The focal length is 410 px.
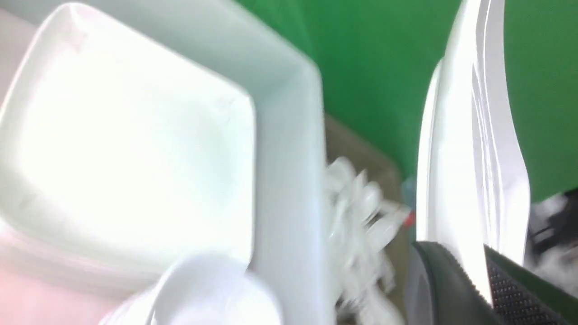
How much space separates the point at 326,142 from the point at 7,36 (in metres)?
0.413

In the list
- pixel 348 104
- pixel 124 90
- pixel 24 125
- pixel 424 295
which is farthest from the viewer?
pixel 348 104

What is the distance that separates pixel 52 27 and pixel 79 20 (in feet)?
0.098

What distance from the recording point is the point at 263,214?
1.579 ft

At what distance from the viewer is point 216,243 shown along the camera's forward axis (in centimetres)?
41.0

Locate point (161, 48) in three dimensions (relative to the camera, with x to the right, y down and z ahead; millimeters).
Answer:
(-145, -134, 460)

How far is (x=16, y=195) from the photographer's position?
30.3cm

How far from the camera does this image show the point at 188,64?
18.94 inches

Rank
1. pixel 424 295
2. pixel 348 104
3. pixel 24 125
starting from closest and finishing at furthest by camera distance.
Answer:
pixel 424 295, pixel 24 125, pixel 348 104

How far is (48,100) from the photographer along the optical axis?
1.199ft

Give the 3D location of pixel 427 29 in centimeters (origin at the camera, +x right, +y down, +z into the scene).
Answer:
(16.7, -17.0, 50.3)

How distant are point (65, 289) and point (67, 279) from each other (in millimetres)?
30

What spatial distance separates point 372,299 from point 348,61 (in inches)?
12.94

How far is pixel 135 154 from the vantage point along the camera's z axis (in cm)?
41.9

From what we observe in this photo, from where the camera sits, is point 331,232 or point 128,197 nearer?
point 128,197

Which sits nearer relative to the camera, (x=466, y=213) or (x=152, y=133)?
(x=466, y=213)

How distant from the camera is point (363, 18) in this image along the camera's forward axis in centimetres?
49.2

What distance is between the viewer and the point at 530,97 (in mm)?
576

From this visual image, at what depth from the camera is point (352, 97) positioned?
596mm

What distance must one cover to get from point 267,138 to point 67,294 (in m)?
0.282

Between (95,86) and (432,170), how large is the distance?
38.4 centimetres

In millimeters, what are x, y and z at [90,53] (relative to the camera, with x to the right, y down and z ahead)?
(-200, -115, 410)
